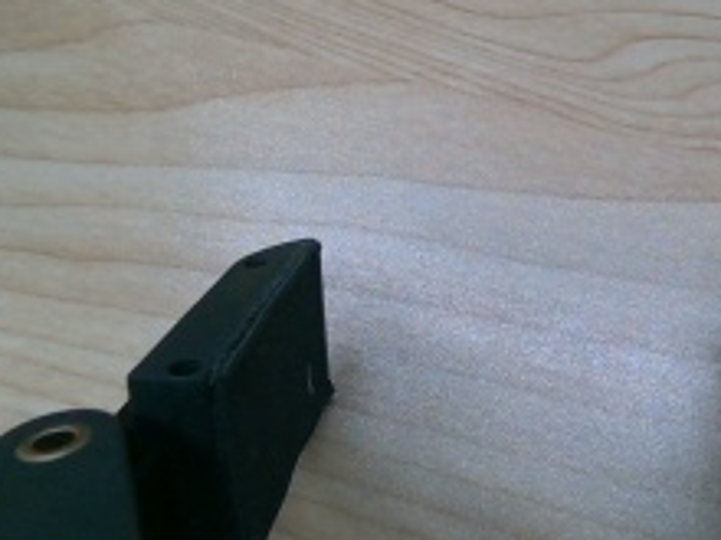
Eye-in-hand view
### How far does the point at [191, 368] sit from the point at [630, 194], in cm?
Approximately 8.1 cm.

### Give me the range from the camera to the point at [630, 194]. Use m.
Approximately 0.117 m.

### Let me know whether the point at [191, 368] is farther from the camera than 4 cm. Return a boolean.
True

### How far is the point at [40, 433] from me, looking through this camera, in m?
Approximately 0.068 m.

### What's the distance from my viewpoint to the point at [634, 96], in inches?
Approximately 5.0 in.

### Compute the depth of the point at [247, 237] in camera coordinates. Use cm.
Approximately 12.4 cm.

